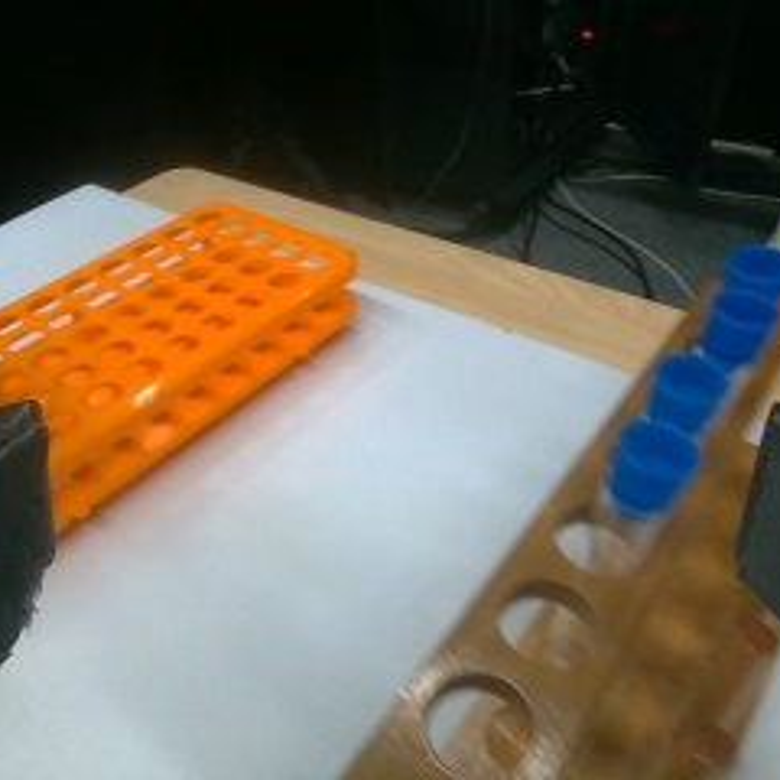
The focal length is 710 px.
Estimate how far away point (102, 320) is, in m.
0.35
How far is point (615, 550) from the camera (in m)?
0.17
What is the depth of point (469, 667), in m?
0.16
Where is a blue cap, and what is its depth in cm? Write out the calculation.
Pixel: (658, 456)
Edges: (623, 511), (673, 427)
Apparent size = sqrt((673 - 623)^2 + (511 - 427)^2) = 98 px
True size: about 2.1 cm
Distance = focal length * true size / apparent size = 710 * 2.1 / 98 = 15.2 cm
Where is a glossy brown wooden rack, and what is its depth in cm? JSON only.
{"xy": [593, 677], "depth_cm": 15.3}
